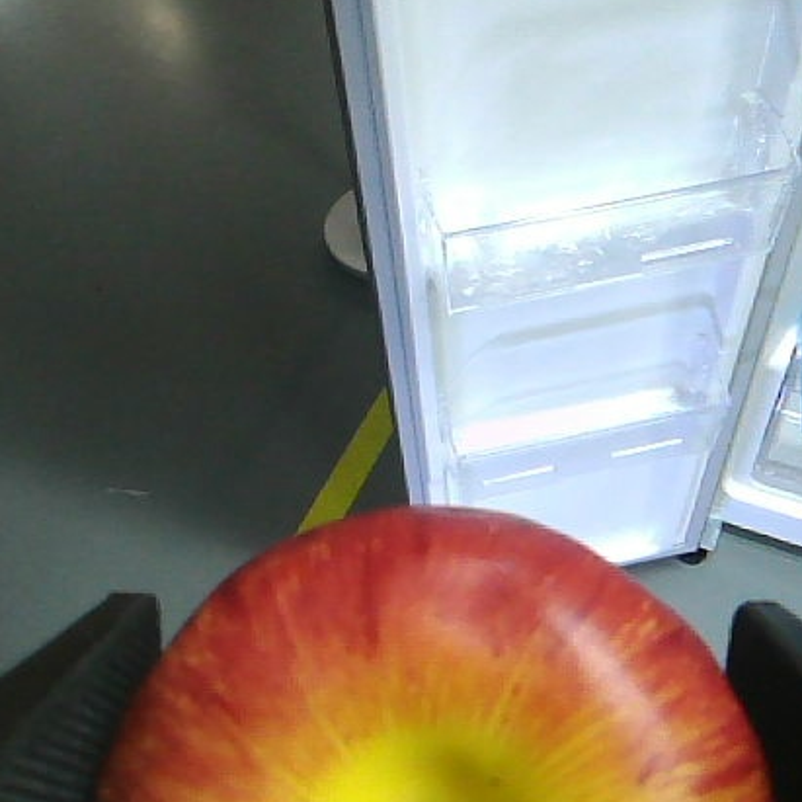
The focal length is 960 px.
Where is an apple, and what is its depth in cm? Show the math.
Position in the image: (428, 717)
Edges: (125, 717), (744, 717)
Apparent size = 744 - 125 = 619 px
True size ≈ 6.2 cm
Distance = focal length × true size / apparent size = 960 × 6.2 / 619 = 9.6 cm
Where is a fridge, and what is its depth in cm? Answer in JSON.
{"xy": [722, 258], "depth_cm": 78.6}
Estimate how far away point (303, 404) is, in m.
1.56
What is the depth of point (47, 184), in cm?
196.4
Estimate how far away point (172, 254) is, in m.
1.81
